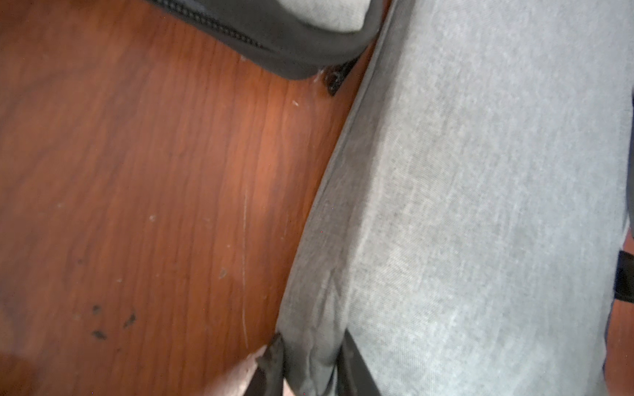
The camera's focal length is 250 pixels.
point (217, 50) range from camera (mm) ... 94
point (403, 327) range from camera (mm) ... 98
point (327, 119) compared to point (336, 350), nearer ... point (336, 350)
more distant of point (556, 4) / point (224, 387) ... point (556, 4)
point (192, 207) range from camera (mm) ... 90
